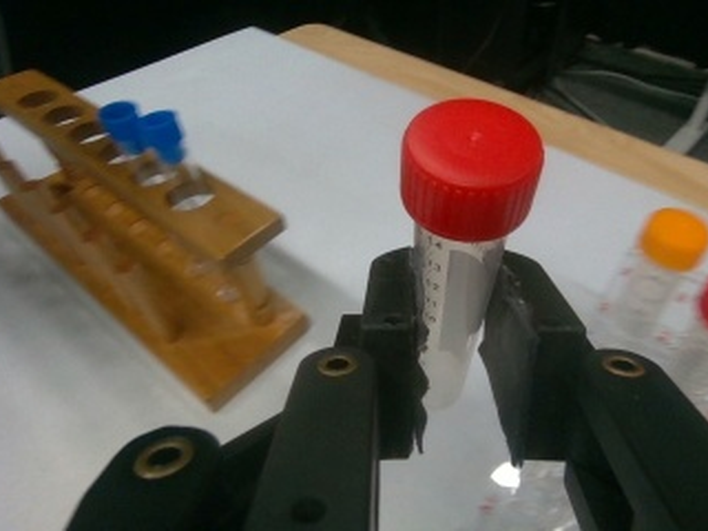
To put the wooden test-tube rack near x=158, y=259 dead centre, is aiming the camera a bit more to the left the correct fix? yes
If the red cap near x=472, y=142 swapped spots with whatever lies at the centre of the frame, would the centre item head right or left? right
